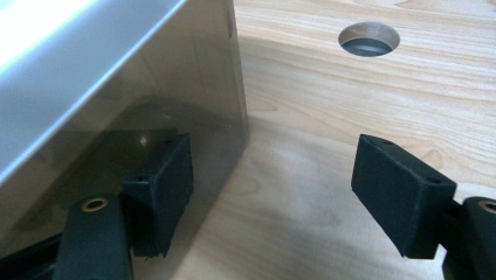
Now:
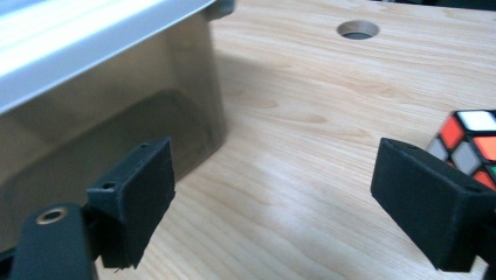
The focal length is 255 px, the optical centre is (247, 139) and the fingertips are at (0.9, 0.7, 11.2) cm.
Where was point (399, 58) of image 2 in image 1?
[438, 91]
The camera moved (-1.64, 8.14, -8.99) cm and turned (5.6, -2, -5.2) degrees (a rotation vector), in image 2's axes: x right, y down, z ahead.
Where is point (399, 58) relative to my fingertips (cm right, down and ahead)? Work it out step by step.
Match in image 1: (438, 91)
Lens distortion: small
Corrected for the turn = (438, 91) rotated by (-5.6, 2, 5.2) degrees = (453, 134)
Parallax in y = 134 - 58 = 76 px
Pixels from centre = 134 - 139 = -5 px
Depth = (focal length * move down - pixels from centre * move ahead) / parallax = (255 * 8.14 - (-5) * (-8.99)) / 76 = (2075.7 - 44.95) / 76 = 2030.75 / 76 = 26.7 cm
Right of the camera ~ 16.0 cm
Down from the camera ~ -8.6 cm
From the fingertips = (right, down, depth) - fingertips = (16.0, -8.6, 26.7) - (0.9, 0.7, 11.2) = (15.1, -9.3, 15.5) cm
Between the fingers? no
